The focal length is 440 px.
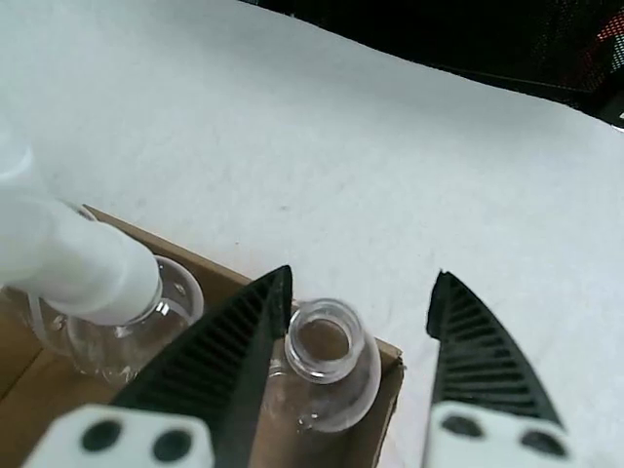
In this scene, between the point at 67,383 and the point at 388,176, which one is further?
the point at 388,176

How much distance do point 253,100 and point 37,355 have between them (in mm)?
220

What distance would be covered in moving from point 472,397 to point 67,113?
321 millimetres

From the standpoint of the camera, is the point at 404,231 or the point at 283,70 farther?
the point at 283,70

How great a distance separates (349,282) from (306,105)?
15.5cm

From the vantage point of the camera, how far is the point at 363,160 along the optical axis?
31.3 centimetres

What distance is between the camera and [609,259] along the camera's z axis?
0.944 feet

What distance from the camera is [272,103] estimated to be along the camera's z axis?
336 millimetres

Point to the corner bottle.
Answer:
[322, 370]

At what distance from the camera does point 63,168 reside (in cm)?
27.7

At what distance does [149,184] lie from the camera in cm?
27.7

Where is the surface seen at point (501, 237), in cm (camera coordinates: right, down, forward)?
(11.7, 0.2, 28.7)

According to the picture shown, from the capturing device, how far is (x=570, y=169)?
1.095 feet

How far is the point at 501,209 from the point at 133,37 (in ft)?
1.045

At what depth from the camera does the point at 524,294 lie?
26.4 cm

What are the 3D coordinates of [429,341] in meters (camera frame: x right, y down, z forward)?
(0.058, 0.058, 0.239)

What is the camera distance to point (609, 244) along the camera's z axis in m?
0.296

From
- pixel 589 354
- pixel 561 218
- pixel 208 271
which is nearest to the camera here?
pixel 208 271
